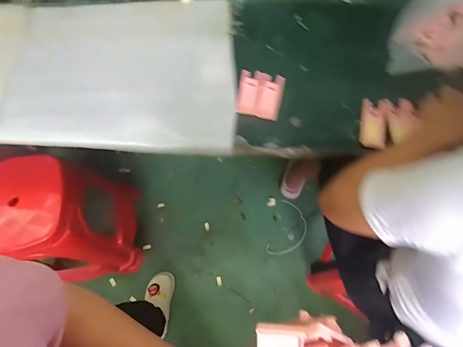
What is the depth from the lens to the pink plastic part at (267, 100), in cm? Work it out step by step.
Edges: (277, 74), (269, 120)
Real size across the line of sight ≈ 9.6 cm
Apparent size = √((277 − 269)² + (120 − 74)²) = 47 px
Focal length ≈ 300 px
Distance = focal length × real size / apparent size = 300 × 9.6 / 47 = 61.3 cm
